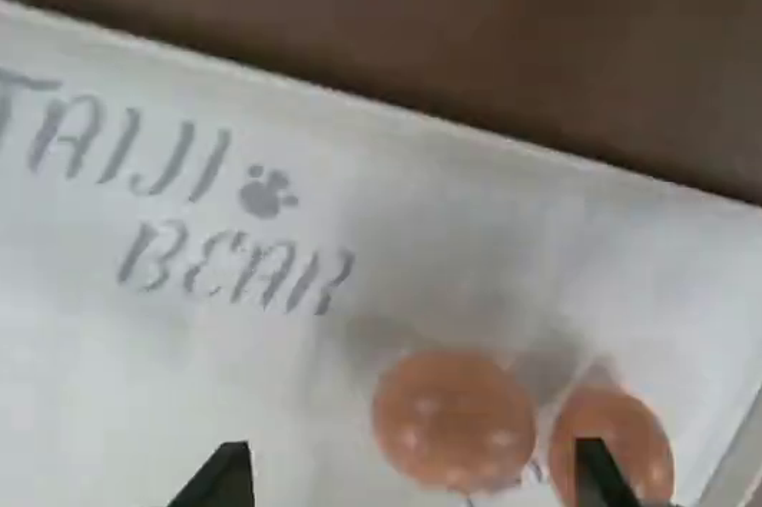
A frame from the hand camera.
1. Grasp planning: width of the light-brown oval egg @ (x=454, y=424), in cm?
The light-brown oval egg @ (x=454, y=424): about 5.0 cm.
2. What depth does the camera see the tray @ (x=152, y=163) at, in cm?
It's 15.3 cm away.
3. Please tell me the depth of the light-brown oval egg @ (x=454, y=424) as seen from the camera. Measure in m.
That's 0.162 m.
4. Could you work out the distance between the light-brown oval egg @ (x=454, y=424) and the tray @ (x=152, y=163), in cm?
Roughly 11.3 cm in a straight line.
